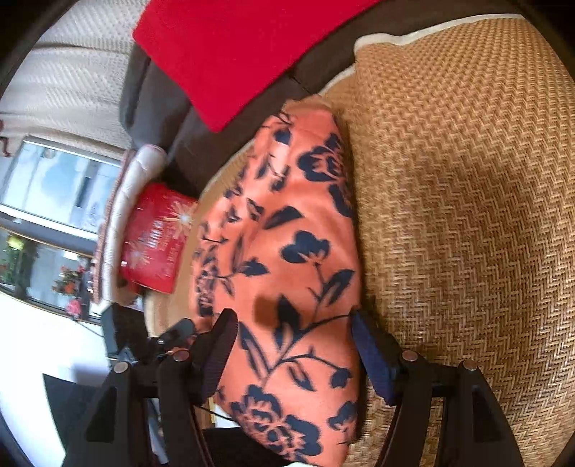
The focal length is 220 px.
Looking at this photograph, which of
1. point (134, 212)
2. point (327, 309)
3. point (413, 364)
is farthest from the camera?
point (134, 212)

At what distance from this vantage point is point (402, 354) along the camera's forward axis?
0.079 m

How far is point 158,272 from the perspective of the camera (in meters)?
0.608

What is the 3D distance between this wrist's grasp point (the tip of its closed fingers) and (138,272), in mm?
648

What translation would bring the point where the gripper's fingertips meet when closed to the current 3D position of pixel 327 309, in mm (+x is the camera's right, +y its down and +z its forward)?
(20, -2, -5)

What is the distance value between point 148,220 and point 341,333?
669mm

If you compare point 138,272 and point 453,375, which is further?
point 138,272

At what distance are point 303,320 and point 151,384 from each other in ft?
0.289

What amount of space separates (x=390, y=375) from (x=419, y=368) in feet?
0.042

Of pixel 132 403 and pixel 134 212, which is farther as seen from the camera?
pixel 134 212

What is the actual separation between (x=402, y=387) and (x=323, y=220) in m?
0.107

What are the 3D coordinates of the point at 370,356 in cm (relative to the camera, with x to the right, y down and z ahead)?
(3.7, 4.9, 9.1)

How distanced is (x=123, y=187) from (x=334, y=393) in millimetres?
693

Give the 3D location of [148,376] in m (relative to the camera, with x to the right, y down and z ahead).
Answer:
(-0.058, 0.051, 0.066)

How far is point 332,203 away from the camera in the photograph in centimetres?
14.4

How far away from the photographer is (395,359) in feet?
0.253

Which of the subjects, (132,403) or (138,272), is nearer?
(132,403)

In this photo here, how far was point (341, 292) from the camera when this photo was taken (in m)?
0.127

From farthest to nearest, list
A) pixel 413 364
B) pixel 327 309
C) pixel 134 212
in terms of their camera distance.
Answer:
pixel 134 212 > pixel 327 309 > pixel 413 364

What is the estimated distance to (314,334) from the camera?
12.0 cm

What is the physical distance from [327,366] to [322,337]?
0.017 metres

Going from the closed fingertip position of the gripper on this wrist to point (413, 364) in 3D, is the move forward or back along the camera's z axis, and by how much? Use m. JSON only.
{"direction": "back", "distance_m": 0.057}

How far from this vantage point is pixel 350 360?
11.3 cm

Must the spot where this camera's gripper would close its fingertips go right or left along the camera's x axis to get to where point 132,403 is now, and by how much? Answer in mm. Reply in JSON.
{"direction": "left", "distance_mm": 59}

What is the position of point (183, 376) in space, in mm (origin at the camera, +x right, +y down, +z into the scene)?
(-39, 46, 65)

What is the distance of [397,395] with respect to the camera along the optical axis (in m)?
0.064

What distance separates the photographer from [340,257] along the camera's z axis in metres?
0.133
